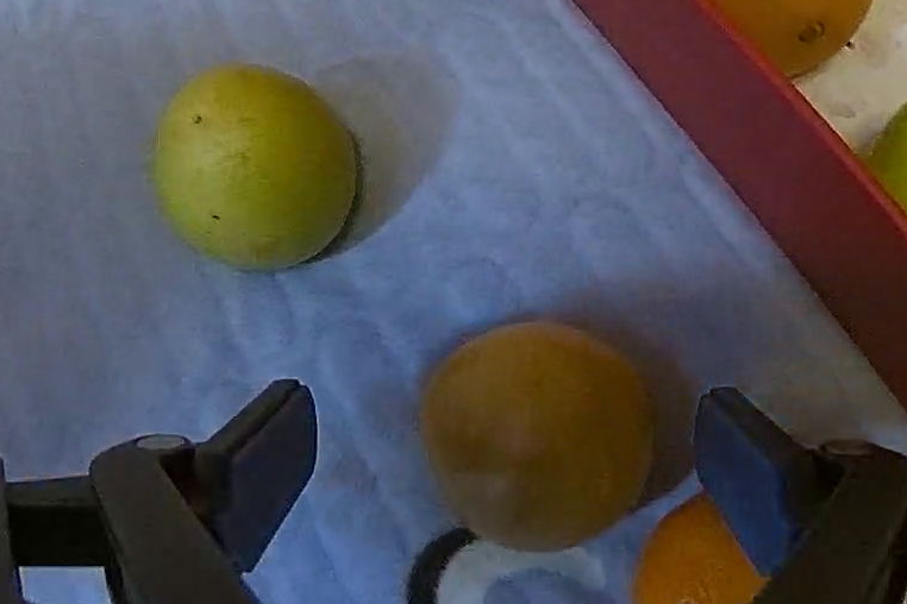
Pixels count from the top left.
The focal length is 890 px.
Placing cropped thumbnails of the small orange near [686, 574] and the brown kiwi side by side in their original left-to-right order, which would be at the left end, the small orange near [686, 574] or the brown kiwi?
The brown kiwi
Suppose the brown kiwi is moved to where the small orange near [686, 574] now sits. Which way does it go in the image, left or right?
Right
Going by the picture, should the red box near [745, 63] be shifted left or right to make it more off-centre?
Right
